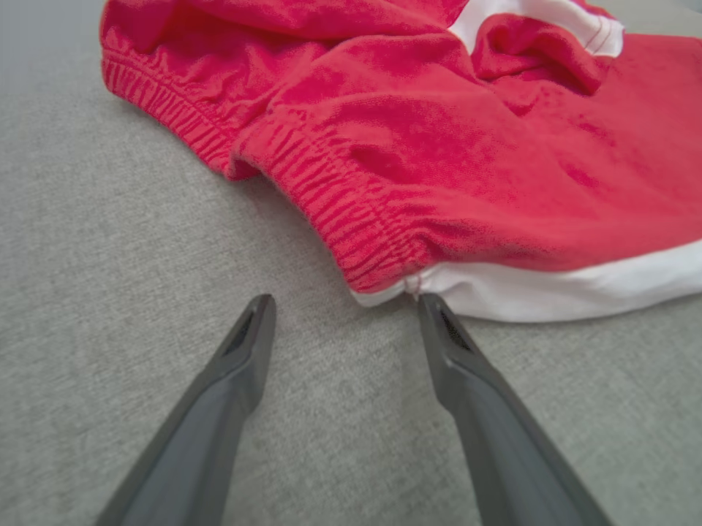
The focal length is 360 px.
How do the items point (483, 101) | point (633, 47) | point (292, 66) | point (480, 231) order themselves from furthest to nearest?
point (633, 47) → point (292, 66) → point (483, 101) → point (480, 231)

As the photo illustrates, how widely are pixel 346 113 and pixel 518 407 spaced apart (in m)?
0.09

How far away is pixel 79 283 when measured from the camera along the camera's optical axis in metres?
0.11

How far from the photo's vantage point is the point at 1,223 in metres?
0.12

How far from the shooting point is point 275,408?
9.5cm

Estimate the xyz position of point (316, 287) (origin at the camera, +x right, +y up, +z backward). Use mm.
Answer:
(-11, -8, -116)

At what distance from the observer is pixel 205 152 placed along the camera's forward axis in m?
0.14

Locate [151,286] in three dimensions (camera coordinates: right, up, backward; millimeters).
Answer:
(-62, -7, -112)

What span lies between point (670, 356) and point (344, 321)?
4.27 inches

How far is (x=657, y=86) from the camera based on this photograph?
0.19 meters

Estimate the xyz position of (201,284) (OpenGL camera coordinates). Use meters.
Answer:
(-0.047, -0.007, -0.114)

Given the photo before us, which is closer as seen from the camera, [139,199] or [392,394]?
[392,394]

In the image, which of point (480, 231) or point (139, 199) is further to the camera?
point (139, 199)

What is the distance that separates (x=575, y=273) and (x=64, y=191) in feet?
0.59

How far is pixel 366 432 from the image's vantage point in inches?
3.71

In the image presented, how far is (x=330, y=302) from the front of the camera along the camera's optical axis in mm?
113

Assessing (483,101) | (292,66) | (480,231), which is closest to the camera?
(480,231)

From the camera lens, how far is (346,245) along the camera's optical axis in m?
0.10

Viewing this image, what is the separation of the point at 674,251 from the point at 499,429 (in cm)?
10.4

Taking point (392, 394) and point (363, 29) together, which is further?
point (363, 29)

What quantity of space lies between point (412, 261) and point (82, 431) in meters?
0.09

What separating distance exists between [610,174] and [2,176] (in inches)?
9.65

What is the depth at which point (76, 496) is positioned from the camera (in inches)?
3.19
